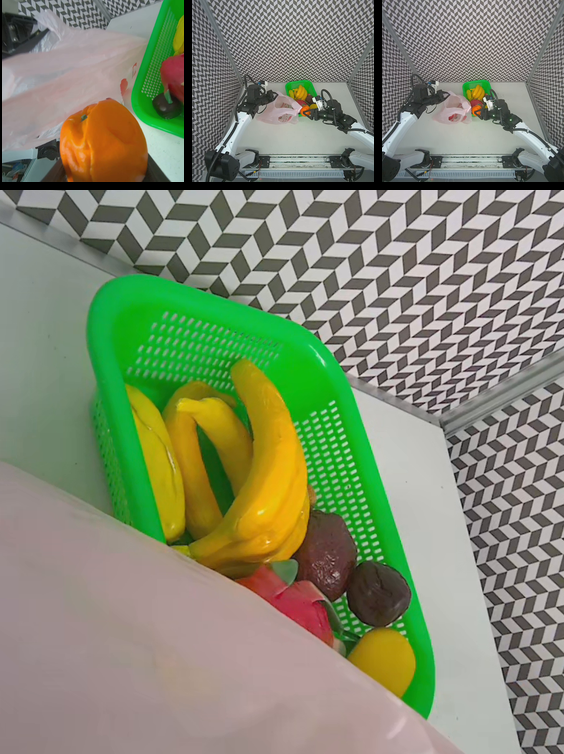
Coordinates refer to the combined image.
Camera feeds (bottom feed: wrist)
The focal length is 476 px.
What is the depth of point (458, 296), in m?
0.616
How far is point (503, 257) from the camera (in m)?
0.571
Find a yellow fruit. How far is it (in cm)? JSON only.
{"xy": [384, 659], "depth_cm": 42.3}
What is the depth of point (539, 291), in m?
0.639
